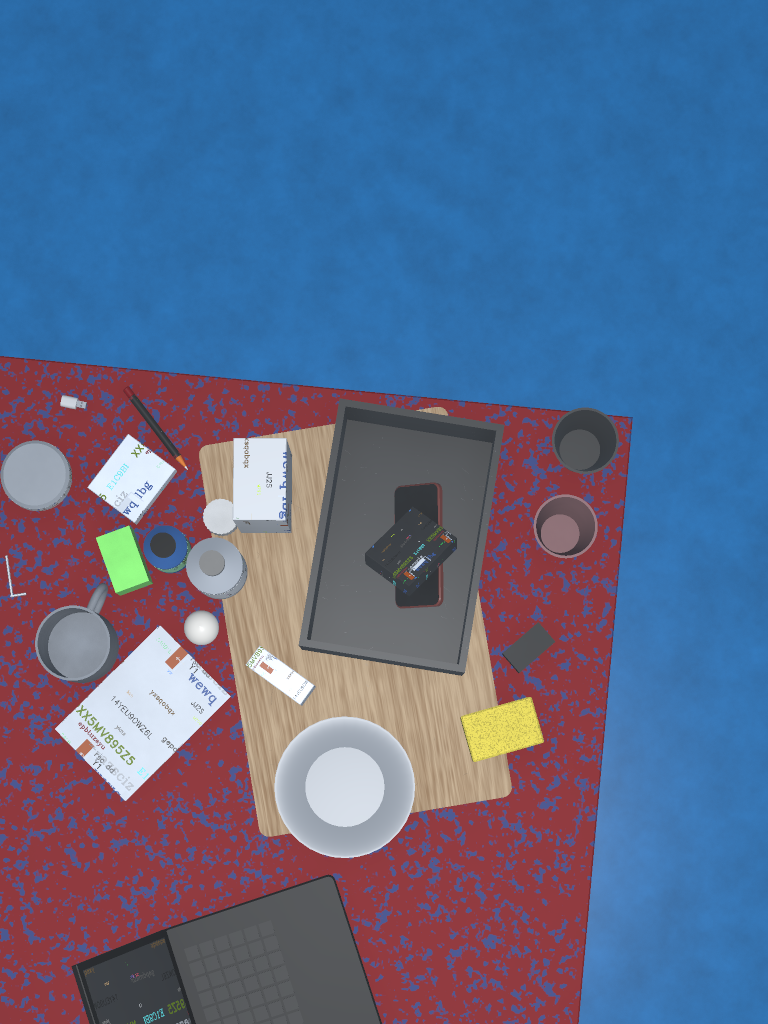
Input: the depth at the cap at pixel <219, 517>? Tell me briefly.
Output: Roughly 3.06m from the viewpoint.
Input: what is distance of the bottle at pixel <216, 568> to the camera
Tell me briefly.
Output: Somewhere near 2.94m.
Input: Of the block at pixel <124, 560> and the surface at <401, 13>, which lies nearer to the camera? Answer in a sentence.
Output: The block at pixel <124, 560> is closest.
